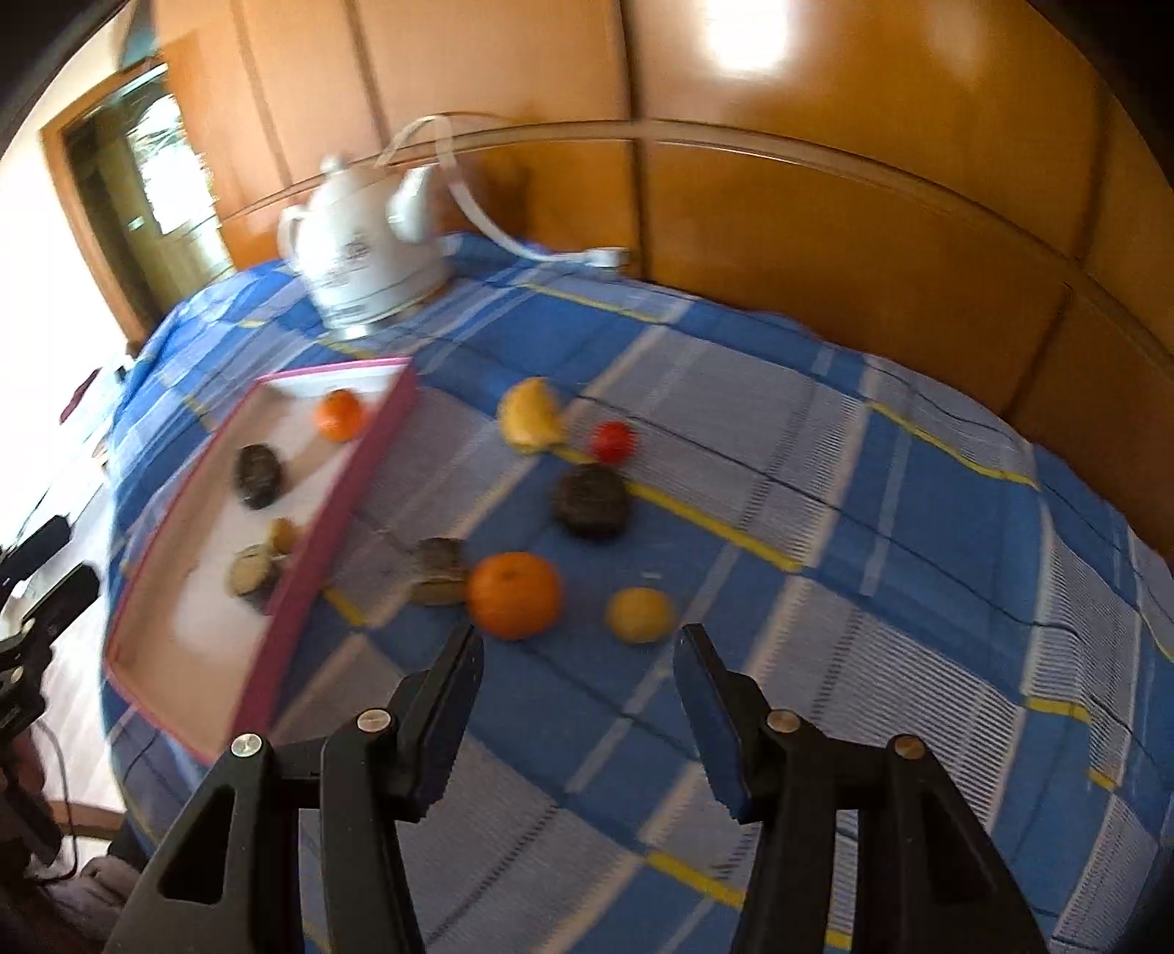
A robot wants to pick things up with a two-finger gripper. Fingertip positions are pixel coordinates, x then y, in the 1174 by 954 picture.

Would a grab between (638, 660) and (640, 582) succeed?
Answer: Yes

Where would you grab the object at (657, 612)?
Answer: [[590, 615], [692, 623]]

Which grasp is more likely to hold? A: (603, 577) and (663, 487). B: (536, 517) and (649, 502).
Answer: B

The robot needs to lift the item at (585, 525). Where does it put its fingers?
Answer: [[536, 516], [649, 503]]

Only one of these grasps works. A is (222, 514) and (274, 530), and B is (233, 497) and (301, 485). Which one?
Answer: B

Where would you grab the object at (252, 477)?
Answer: [[238, 517], [297, 454]]

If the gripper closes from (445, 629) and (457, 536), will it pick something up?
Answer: Yes

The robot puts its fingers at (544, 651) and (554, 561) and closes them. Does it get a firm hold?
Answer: Yes

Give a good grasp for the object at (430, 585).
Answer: [[477, 536], [517, 661]]

